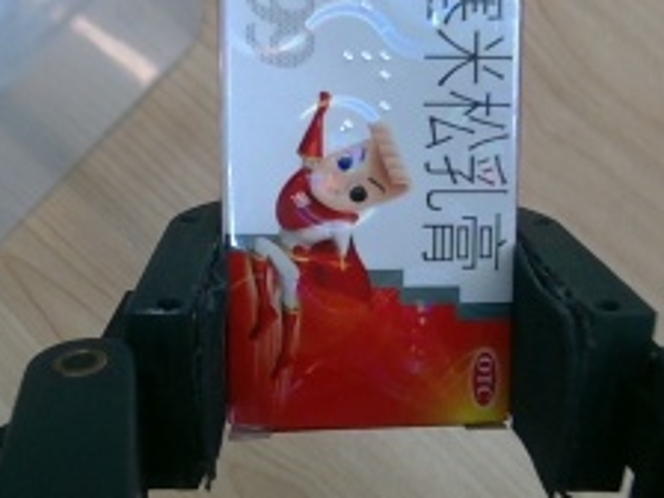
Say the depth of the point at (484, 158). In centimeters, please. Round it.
9
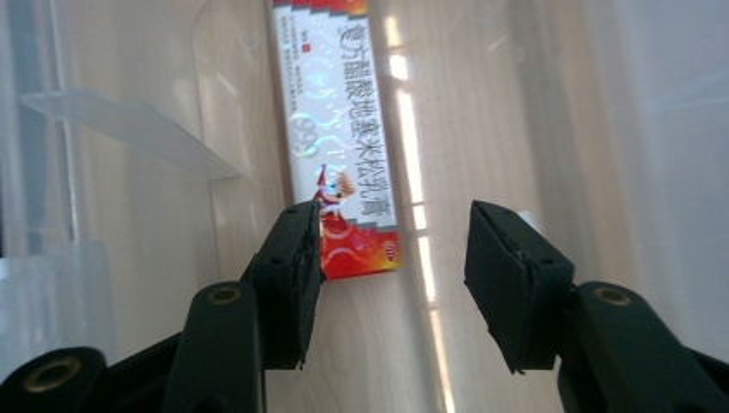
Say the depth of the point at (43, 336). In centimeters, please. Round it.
16
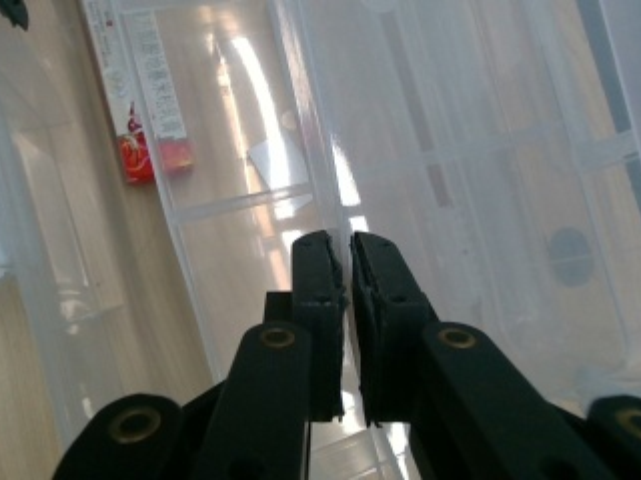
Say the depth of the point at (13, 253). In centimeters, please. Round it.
17
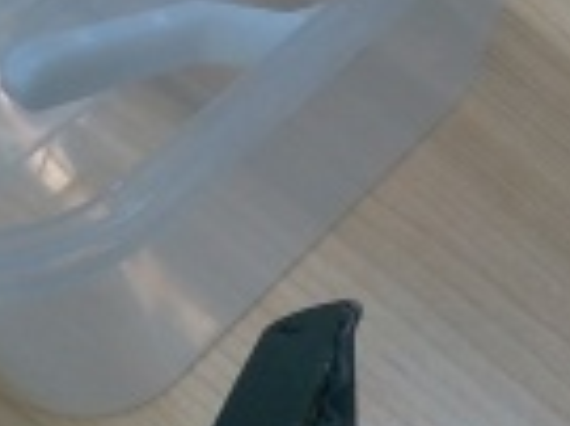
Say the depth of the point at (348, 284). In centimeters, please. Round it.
26
